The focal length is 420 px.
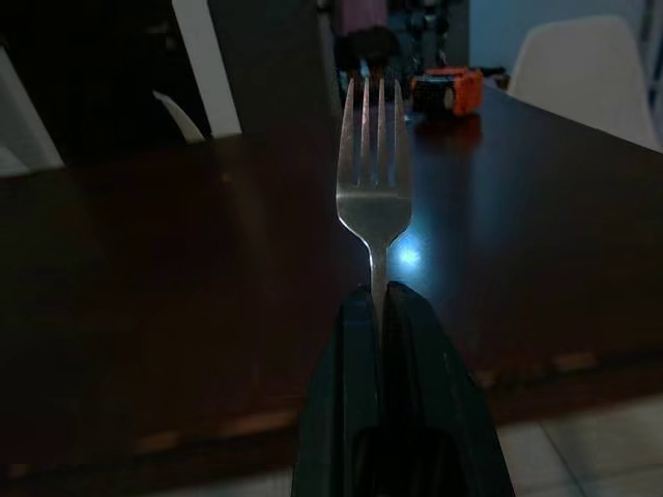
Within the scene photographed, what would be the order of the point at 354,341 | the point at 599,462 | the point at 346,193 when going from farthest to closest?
the point at 599,462, the point at 346,193, the point at 354,341

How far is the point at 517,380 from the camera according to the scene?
228 millimetres

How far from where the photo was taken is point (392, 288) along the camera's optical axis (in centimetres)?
10.2

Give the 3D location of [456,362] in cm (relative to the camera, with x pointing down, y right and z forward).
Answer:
(2.2, 2.3, 7.8)

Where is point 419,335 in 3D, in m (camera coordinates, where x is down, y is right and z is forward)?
(0.018, 0.017, 0.083)

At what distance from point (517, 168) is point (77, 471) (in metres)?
0.453

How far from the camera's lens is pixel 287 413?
0.226 metres

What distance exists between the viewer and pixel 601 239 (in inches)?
12.33

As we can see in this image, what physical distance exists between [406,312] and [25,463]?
24.4 centimetres

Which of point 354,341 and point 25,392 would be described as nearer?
point 354,341

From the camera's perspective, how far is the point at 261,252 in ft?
1.256

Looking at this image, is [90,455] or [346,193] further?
[90,455]

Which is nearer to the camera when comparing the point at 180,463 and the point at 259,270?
the point at 180,463

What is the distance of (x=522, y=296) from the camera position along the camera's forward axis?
0.271 m

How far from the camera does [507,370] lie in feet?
0.753

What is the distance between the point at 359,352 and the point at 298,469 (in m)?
0.023

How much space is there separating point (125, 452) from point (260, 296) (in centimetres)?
13.1

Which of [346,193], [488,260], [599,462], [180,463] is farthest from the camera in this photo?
[599,462]

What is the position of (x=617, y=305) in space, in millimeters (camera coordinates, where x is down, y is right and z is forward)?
(38, 174, 254)

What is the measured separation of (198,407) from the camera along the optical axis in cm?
23.5

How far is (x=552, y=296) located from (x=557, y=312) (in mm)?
14

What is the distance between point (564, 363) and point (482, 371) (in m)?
0.045

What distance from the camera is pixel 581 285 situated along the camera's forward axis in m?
0.274
